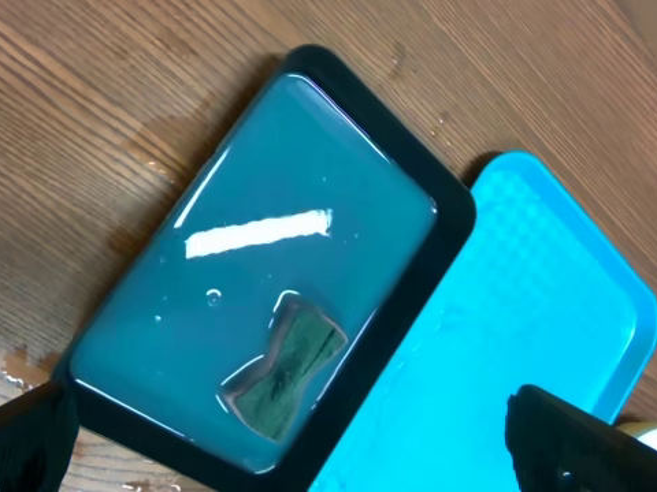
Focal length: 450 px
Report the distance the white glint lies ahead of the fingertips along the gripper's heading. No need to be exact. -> Approximately 212 mm
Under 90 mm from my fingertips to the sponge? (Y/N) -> N
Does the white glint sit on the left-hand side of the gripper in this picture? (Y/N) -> Y
